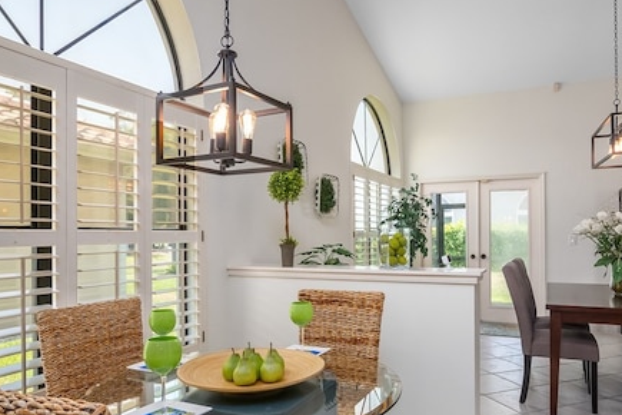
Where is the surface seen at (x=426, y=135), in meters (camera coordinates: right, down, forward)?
(1.72, -1.05, 6.83)

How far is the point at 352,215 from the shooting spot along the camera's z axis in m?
5.10

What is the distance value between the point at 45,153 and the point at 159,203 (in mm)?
691

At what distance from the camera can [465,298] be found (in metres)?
2.39

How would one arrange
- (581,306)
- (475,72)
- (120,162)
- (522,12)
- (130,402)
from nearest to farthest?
1. (130,402)
2. (120,162)
3. (581,306)
4. (522,12)
5. (475,72)

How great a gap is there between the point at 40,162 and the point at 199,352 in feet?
4.64

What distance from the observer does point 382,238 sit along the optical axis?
3.11m

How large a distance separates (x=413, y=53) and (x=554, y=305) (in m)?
3.84

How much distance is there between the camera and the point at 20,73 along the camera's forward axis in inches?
82.3

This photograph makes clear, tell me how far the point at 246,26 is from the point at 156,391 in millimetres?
2723

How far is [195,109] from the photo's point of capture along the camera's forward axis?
176 centimetres

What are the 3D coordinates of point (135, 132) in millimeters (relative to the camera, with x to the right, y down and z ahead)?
(-942, -398, 2584)

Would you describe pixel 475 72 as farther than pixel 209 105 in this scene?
Yes

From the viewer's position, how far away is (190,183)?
2.95 metres

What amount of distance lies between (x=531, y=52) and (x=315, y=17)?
9.25 ft

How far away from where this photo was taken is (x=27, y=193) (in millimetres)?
2079

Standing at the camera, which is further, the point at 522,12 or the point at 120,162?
the point at 522,12

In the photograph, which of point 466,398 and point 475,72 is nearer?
point 466,398

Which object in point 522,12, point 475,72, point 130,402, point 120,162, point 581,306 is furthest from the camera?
point 475,72

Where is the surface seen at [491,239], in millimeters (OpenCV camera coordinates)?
(2534, 456, 6368)

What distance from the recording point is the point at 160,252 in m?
2.73

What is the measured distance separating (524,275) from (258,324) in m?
2.27

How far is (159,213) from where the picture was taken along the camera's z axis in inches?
109
